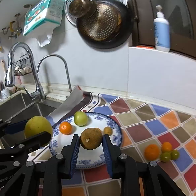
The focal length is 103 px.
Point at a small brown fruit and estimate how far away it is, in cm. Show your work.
Location: (91, 138)
Opposite edges: (80, 138), (102, 138)
Apparent size = 102 - 80 = 22 px
Actual size: about 2.6 cm
Depth = focal length * actual size / apparent size = 103 * 2.6 / 22 = 12.2 cm
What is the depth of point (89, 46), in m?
0.37
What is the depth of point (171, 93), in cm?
29.9
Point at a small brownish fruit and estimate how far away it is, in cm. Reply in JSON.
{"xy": [108, 130], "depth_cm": 28.9}
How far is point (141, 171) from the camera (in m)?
0.06
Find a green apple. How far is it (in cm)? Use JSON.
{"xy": [80, 118], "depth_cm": 32.2}
